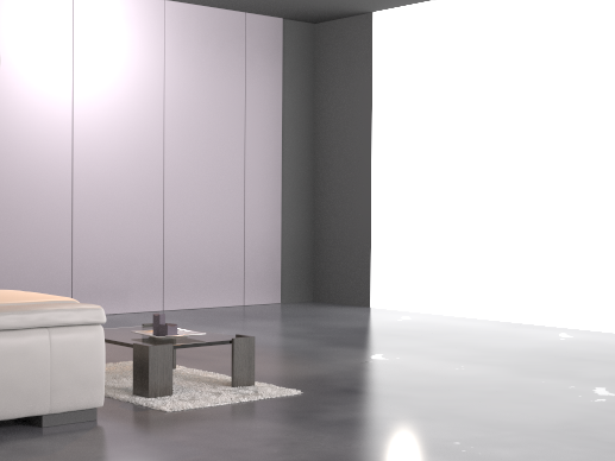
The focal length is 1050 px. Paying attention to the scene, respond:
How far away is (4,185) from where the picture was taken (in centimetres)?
896

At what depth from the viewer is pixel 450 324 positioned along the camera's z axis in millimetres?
9211

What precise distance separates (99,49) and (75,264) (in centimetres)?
199

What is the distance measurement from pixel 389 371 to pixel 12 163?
422 centimetres

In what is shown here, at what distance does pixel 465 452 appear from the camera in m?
4.33

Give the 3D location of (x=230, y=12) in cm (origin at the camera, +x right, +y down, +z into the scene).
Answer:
(-78, -220, 1058)

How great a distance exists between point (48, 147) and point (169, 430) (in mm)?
5174

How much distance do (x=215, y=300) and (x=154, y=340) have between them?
4.89 metres

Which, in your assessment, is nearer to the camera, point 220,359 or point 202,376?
point 202,376

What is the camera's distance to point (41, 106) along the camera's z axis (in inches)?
362

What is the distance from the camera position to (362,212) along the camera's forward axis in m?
10.9

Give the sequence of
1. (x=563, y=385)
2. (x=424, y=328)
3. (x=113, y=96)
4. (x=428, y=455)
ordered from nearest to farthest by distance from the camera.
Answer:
(x=428, y=455) → (x=563, y=385) → (x=424, y=328) → (x=113, y=96)

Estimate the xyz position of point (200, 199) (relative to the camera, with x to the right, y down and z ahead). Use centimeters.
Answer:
(-106, -31, 1038)

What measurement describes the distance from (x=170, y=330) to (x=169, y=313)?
424cm

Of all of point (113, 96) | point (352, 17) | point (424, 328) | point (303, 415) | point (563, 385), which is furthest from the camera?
point (352, 17)

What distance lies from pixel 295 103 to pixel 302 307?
86.0 inches

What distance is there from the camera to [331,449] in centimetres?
432

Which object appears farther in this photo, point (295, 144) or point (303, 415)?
point (295, 144)

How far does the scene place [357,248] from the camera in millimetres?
10939

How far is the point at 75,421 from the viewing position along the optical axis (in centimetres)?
474

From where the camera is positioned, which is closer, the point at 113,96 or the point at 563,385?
the point at 563,385

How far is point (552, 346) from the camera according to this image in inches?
308

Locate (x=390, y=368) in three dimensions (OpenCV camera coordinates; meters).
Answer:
(0.51, 0.86, 6.58)
